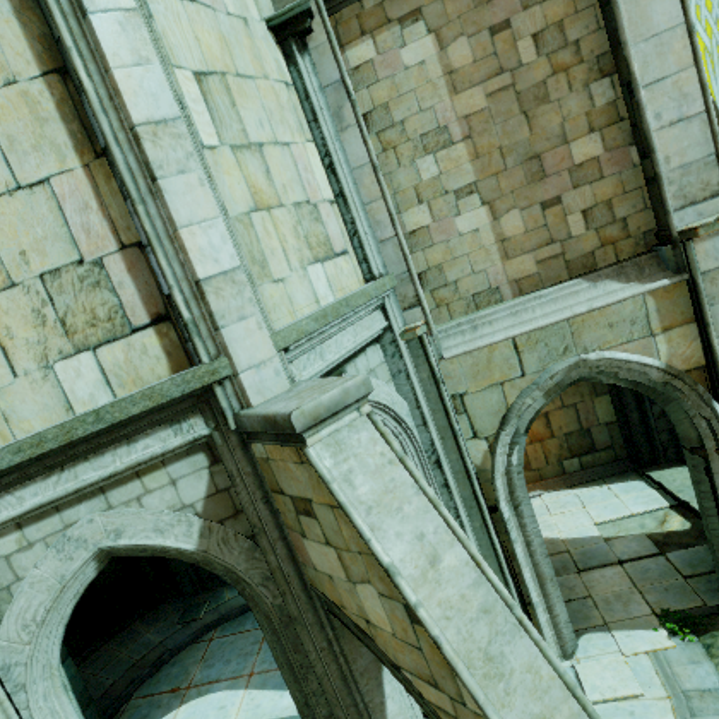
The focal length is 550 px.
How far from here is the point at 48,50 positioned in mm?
4801

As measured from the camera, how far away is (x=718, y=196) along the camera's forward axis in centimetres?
794

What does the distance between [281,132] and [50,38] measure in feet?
9.75

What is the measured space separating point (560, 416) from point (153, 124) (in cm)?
1278

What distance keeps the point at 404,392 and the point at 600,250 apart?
354 cm

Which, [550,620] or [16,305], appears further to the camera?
[550,620]

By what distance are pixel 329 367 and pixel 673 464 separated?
11.1 metres

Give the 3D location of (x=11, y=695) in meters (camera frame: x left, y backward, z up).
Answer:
(3.47, -4.93, -3.35)

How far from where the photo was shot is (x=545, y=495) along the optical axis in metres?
14.9

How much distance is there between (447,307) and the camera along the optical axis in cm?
897

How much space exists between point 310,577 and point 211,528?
3.80 feet

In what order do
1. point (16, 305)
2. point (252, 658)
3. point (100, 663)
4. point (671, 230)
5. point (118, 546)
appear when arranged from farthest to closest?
point (100, 663) > point (252, 658) > point (671, 230) > point (118, 546) > point (16, 305)

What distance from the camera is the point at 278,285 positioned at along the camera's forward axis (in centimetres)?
638

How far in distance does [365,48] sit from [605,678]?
33.8 feet

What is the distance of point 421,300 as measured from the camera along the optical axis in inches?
331

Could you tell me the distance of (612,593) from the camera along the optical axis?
10.7m

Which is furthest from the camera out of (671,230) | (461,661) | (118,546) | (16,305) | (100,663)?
(100,663)

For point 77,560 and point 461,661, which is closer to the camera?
point 461,661

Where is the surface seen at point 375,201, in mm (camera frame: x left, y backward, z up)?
(-189, -8197, 2287)

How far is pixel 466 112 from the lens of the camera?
8.40 metres

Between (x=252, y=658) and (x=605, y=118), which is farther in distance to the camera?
(x=252, y=658)

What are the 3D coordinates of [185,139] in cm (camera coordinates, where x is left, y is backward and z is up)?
(162, -502, 202)

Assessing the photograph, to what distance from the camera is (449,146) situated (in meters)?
8.50
